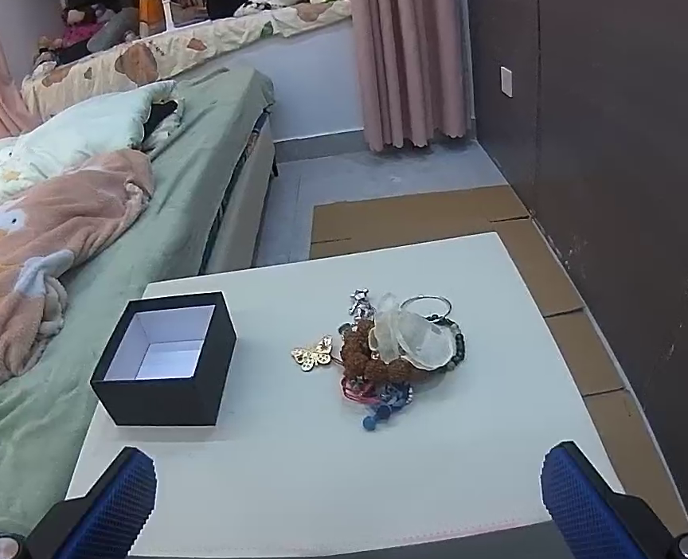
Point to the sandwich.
I can't tell, because I don't see any sandwich.
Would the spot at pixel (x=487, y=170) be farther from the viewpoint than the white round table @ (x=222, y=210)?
I'd need a view that shows the white round table, and this one doesn't.
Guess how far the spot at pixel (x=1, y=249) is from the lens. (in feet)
About 2.0 ft.
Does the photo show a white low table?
Yes.
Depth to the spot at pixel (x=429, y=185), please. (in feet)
About 5.6 ft.
